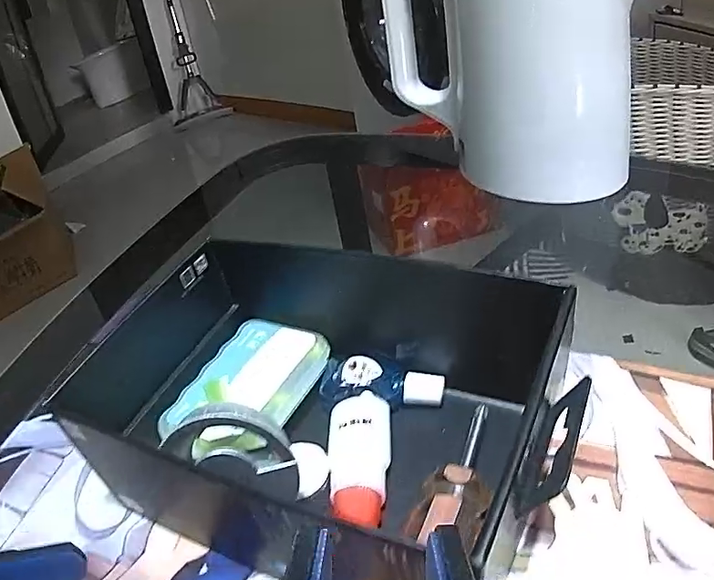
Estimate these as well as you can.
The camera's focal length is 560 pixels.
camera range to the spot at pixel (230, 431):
8.4 inches.
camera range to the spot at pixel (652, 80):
38.7 inches.
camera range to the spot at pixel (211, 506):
6.7 inches.
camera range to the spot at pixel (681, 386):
9.4 inches.
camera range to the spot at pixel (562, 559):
7.1 inches.
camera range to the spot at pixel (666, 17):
38.1 inches.
